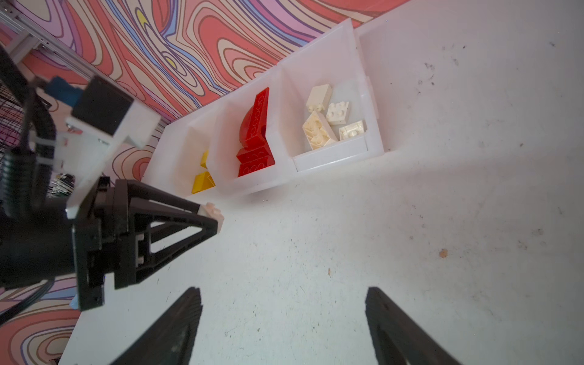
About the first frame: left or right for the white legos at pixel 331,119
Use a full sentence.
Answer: Relative to the end effector, the white legos at pixel 331,119 falls on the right.
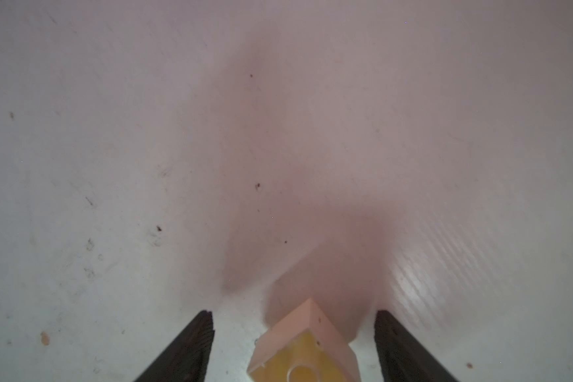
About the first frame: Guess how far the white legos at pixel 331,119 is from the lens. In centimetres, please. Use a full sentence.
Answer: In camera coordinates, the white legos at pixel 331,119 has a depth of 31.0 cm.
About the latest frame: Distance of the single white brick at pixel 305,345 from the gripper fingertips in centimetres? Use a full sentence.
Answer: The single white brick at pixel 305,345 lies roughly 1.4 cm from the fingertips.
